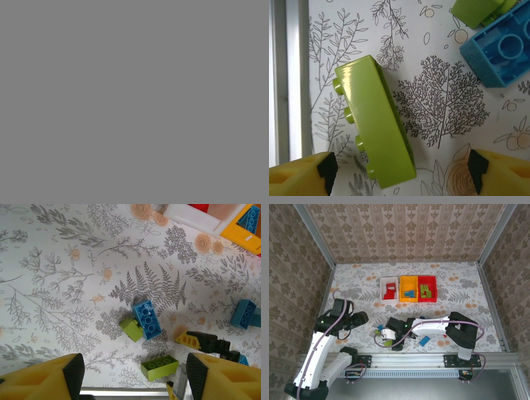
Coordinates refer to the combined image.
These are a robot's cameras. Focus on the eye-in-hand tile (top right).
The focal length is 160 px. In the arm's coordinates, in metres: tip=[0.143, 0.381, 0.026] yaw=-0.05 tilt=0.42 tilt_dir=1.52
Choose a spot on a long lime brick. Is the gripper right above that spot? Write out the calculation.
Long lime brick: at (375, 139)
Where the gripper would land: (402, 158)
Error right in the picture ~ -0.013 m
Error up in the picture ~ 0.016 m
Picture right, in the arm's axes = (cos(yaw), sin(yaw)) = (cos(-0.05), sin(-0.05)) = (0.999, -0.050)
Picture up, in the arm's axes = (-sin(yaw), cos(yaw)) = (0.050, 0.999)
Move = error right * picture right + error up * picture up = -0.013 * (0.999, -0.050) + 0.016 * (0.050, 0.999) = (-0.012, 0.017) m
Target = tip + move = (0.143, 0.381) + (-0.012, 0.017) = (0.131, 0.398) m
Distance to move = sqrt((-0.012)**2 + 0.017**2) = 0.021 m
Lined up (within 0.02 m)? 0.021 >= 0.02, so no
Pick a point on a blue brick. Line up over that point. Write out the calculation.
Blue brick: at (497, 53)
Where the gripper would land: (402, 158)
Error right in the picture ~ 0.051 m
Error up in the picture ~ 0.059 m
Picture right, in the arm's axes = (cos(yaw), sin(yaw)) = (cos(-0.05), sin(-0.05)) = (0.999, -0.050)
Picture up, in the arm's axes = (-sin(yaw), cos(yaw)) = (0.050, 0.999)
Move = error right * picture right + error up * picture up = 0.051 * (0.999, -0.050) + 0.059 * (0.050, 0.999) = (0.054, 0.056) m
Target = tip + move = (0.143, 0.381) + (0.054, 0.056) = (0.197, 0.437) m
Distance to move = sqrt(0.054**2 + 0.056**2) = 0.078 m
Lined up before the move (within 0.02 m)? 0.078 >= 0.02, so no
